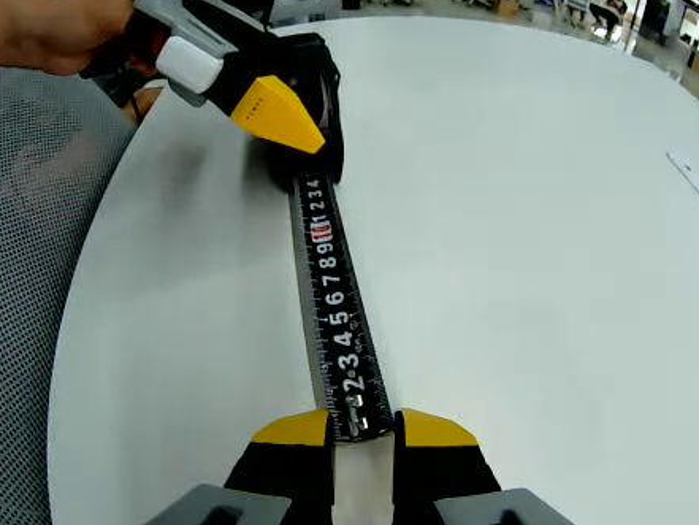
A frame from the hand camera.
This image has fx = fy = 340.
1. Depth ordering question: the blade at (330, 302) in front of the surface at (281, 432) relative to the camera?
No.
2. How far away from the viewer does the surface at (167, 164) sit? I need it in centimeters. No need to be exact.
24
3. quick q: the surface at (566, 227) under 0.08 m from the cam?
No.
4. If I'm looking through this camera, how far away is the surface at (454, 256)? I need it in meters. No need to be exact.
0.18
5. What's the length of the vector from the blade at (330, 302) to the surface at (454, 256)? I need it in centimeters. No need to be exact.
8
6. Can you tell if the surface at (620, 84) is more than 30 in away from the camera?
No.
